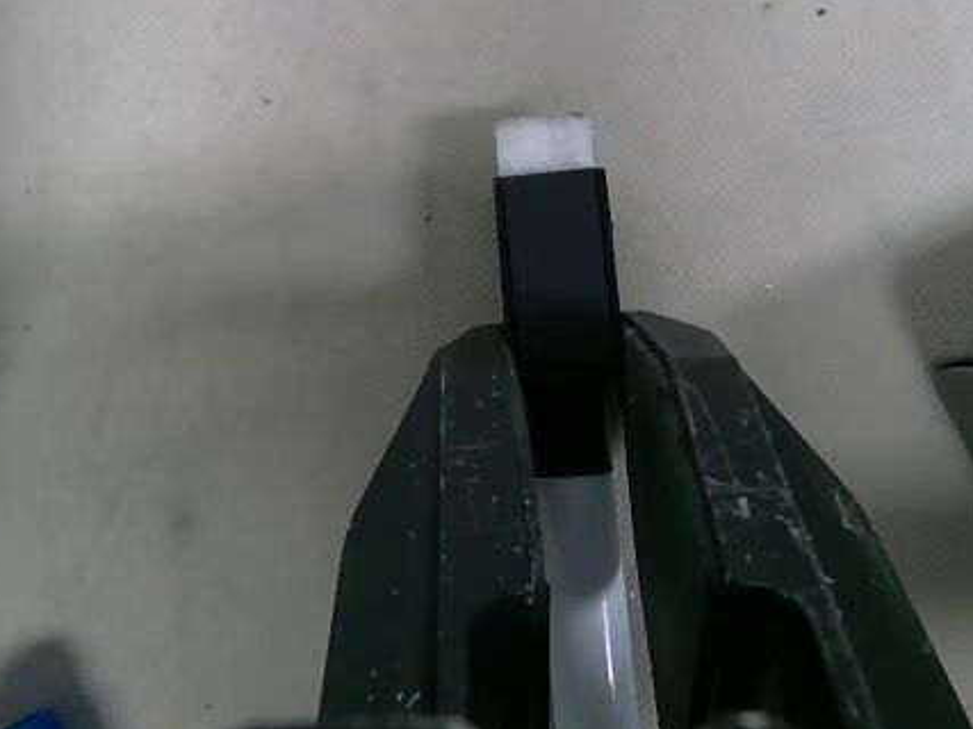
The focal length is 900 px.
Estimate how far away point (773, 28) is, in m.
0.111
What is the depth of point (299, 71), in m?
0.113
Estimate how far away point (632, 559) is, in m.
0.098
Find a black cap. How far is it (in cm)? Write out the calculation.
Pixel: (552, 299)
Endpoints: (550, 171), (575, 475)
Span in pixels = √((575 − 550)² + (475 − 171)²) = 305 px
True span ≈ 3.2 cm
Depth = focal length × true span / span in pixels = 900 × 3.2 / 305 = 9.4 cm
